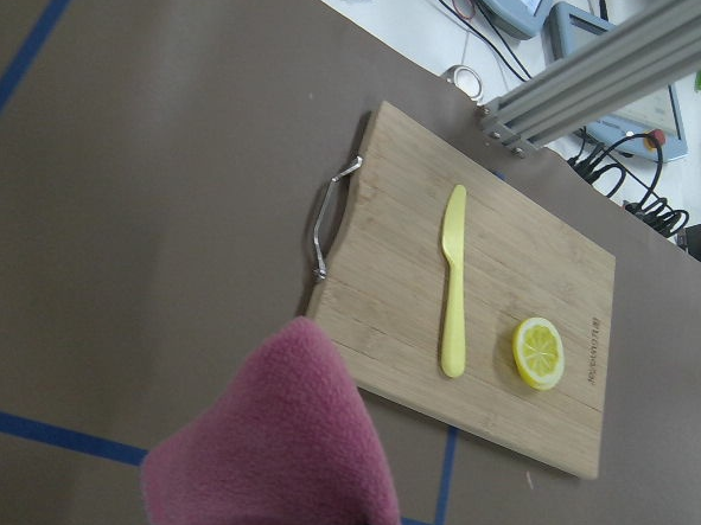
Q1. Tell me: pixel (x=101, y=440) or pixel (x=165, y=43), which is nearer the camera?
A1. Pixel (x=101, y=440)

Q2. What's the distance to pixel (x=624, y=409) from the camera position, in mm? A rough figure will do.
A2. 582 mm

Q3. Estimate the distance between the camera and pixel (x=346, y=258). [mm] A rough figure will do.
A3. 419 mm

